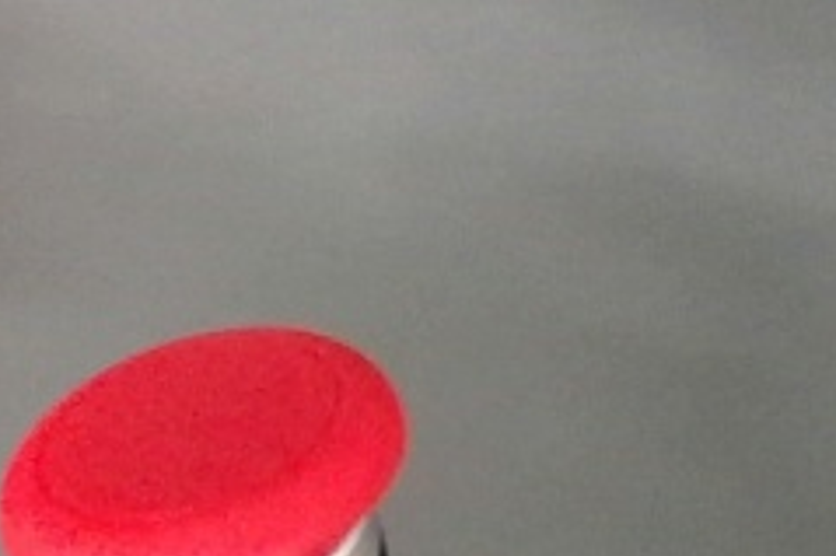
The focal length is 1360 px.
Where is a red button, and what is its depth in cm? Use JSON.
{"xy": [208, 470], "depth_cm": 12.9}
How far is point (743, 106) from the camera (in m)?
0.289
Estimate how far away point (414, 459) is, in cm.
34.2
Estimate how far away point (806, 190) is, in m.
0.296
